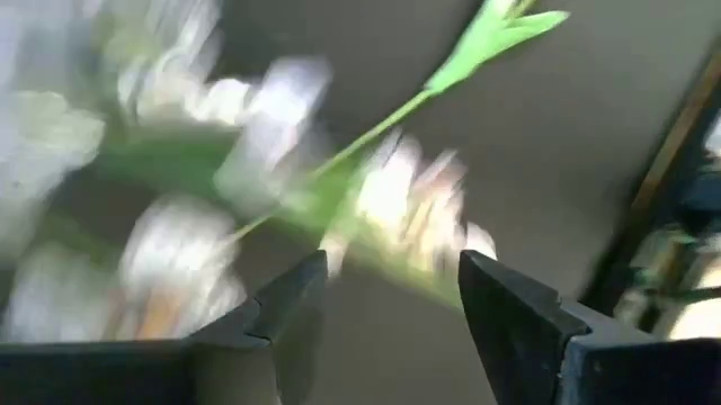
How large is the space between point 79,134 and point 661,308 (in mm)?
413

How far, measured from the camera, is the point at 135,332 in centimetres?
22.6

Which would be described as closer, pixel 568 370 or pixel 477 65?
pixel 568 370

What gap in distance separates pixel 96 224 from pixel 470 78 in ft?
0.799

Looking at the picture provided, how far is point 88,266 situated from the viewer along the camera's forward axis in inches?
8.39

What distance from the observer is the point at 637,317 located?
11.08 inches

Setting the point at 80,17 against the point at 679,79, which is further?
the point at 679,79

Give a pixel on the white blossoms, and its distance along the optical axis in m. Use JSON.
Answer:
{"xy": [170, 248], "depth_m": 0.220}

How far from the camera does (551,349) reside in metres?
0.063

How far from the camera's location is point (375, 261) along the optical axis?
248mm

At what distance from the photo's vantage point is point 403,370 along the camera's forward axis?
27.0 cm

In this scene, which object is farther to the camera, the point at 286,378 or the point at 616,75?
the point at 616,75

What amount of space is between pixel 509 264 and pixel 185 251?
22.3cm

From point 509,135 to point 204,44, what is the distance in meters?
0.199

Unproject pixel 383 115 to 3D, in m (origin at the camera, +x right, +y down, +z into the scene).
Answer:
(0.010, -0.055, 0.230)

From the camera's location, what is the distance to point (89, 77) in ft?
0.637

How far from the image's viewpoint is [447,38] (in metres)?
0.228

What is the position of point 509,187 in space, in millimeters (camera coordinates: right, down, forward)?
(100, -11, 257)
